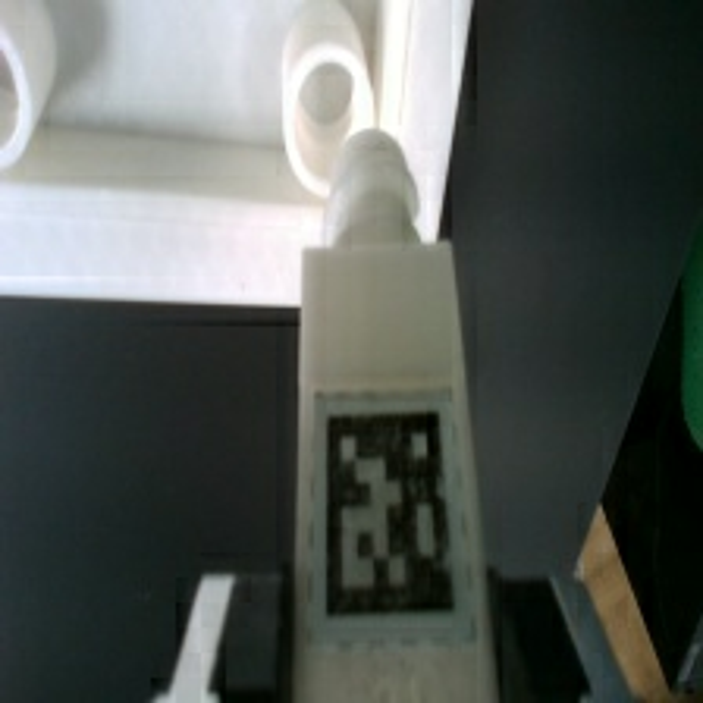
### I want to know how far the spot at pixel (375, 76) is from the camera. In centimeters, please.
About 19.1 centimeters.

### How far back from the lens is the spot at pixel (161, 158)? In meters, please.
About 0.190 meters.

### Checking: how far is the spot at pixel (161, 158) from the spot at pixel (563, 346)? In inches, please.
About 8.1 inches.

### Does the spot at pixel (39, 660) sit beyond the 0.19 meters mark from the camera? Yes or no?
Yes.

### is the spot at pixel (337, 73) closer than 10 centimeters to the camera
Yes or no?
No.

